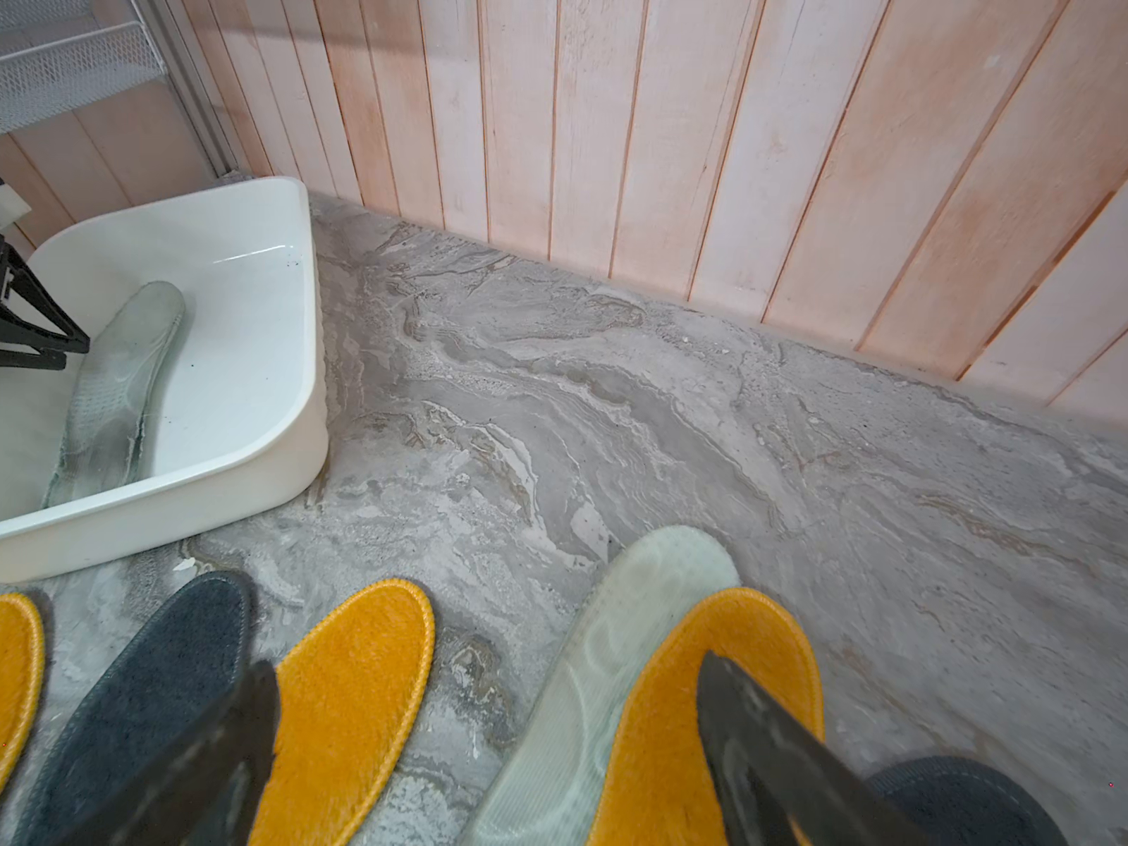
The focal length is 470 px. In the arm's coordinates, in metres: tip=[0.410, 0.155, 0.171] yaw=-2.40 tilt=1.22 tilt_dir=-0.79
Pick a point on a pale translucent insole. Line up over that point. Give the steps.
Pale translucent insole: pixel (538, 806)
Going straight down, the gripper lands at: (529, 799)
Error right in the image ≈ 0.004 m
Error up in the image ≈ -0.002 m
Image right, in the arm's axes = (cos(yaw), sin(yaw)) = (cos(-2.40), sin(-2.40)) = (-0.737, -0.675)
Image up, in the arm's axes = (-sin(yaw), cos(yaw)) = (0.675, -0.737)
Move = error right · image right + error up · image up = 0.004 · (-0.737, -0.675) + (-0.002) · (0.675, -0.737) = (-0.004, -0.001) m
New position = tip + move = (0.410, 0.155) + (-0.004, -0.001) = (0.406, 0.154) m
Distance to move = √((-0.004)² + (-0.001)²) = 0.004 m
Lined up before moving (within 0.02 m)? 0.004 < 0.02, so yes
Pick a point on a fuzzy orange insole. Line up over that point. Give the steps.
Fuzzy orange insole: pixel (660, 806)
Going straight down, the gripper lands at: (529, 799)
Error right in the image ≈ 0.056 m
Error up in the image ≈ -0.002 m
Image right, in the arm's axes = (cos(yaw), sin(yaw)) = (cos(-2.40), sin(-2.40)) = (-0.737, -0.675)
Image up, in the arm's axes = (-sin(yaw), cos(yaw)) = (0.675, -0.737)
Move = error right · image right + error up · image up = 0.056 · (-0.737, -0.675) + (-0.002) · (0.675, -0.737) = (-0.043, -0.036) m
New position = tip + move = (0.410, 0.155) + (-0.043, -0.036) = (0.367, 0.119) m
Distance to move = √((-0.043)² + (-0.036)²) = 0.056 m
Lined up before moving (within 0.02 m)? 0.056 ≥ 0.02, so no
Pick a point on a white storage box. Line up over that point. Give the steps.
White storage box: pixel (256, 365)
Going straight down, the gripper lands at: (529, 799)
Error right in the image ≈ -0.225 m
Error up in the image ≈ 0.280 m
Image right, in the arm's axes = (cos(yaw), sin(yaw)) = (cos(-2.40), sin(-2.40)) = (-0.737, -0.675)
Image up, in the arm's axes = (-sin(yaw), cos(yaw)) = (0.675, -0.737)
Move = error right · image right + error up · image up = -0.225 · (-0.737, -0.675) + 0.280 · (0.675, -0.737) = (0.355, -0.054) m
New position = tip + move = (0.410, 0.155) + (0.355, -0.054) = (0.765, 0.101) m
Distance to move = √(0.355² + (-0.054)²) = 0.359 m
Lined up before moving (within 0.02 m)? 0.359 ≥ 0.02, so no
